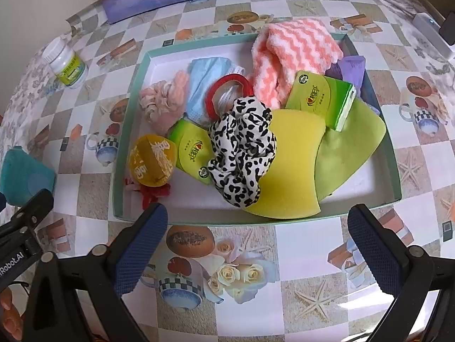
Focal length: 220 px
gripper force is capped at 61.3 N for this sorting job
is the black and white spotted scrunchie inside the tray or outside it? inside
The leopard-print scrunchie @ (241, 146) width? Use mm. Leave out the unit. 54
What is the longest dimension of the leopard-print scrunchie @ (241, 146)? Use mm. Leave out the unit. 87
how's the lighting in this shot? bright, with some glare at lower right
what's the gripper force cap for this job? the gripper force is capped at 61.3 N.
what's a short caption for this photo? gripper over a tray of assorted items
